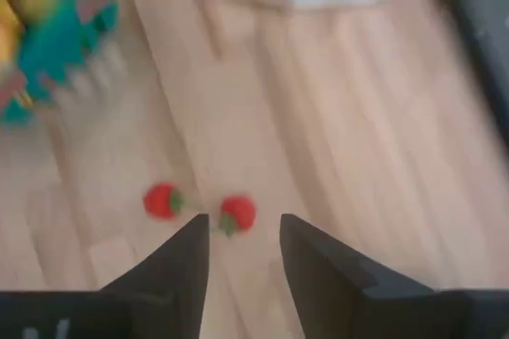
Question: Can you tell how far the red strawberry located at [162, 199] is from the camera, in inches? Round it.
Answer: 12

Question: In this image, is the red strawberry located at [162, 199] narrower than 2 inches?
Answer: yes

